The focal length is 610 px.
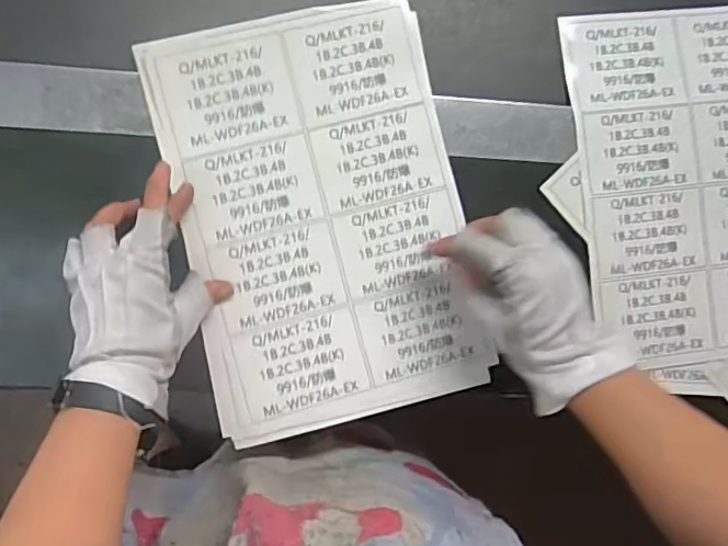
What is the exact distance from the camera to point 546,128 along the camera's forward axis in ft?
1.705

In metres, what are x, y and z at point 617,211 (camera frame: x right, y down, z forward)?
(0.206, -0.052, 0.533)

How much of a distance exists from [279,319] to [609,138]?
1.021 ft

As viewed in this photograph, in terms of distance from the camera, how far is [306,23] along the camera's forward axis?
46.5 centimetres

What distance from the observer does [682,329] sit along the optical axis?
21.57 inches

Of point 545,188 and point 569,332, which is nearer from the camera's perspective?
point 569,332

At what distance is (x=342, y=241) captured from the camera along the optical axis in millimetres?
478

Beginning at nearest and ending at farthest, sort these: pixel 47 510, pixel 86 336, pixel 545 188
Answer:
pixel 47 510 → pixel 86 336 → pixel 545 188

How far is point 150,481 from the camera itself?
1.843 ft

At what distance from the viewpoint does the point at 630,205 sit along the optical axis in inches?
21.01

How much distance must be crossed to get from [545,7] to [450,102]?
123mm

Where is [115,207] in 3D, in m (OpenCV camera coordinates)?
(-0.178, -0.046, 0.417)

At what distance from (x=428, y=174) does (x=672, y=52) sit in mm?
244

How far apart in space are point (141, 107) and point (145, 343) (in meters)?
0.184

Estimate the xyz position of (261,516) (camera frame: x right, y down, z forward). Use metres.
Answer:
(-0.070, 0.162, 0.405)

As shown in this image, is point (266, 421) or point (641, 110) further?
point (641, 110)

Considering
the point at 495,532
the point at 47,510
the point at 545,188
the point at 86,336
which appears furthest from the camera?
the point at 545,188

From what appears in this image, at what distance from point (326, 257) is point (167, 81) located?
178 mm

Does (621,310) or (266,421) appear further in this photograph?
(621,310)

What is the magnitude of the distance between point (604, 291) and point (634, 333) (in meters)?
0.044

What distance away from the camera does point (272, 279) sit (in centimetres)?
46.6

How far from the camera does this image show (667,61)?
547mm

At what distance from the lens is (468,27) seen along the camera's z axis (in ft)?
1.666
